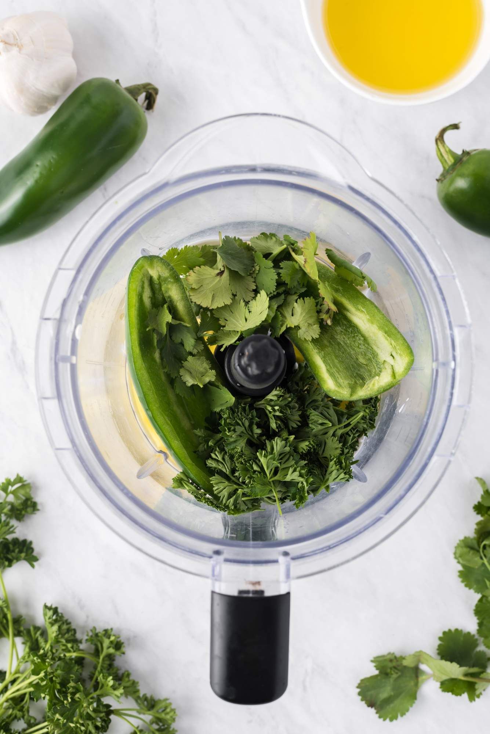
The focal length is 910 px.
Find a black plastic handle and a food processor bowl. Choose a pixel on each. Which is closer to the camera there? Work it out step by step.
Black plastic handle: at (250, 647), depth ≈ 33.2 cm
Food processor bowl: at (120, 431), depth ≈ 37.8 cm
Comparison: 33.2 < 37.8
Answer: black plastic handle
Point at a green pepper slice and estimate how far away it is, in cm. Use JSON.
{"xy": [152, 370], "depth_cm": 33.8}
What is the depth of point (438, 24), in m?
0.42
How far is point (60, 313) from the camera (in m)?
0.36
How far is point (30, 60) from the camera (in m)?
0.40
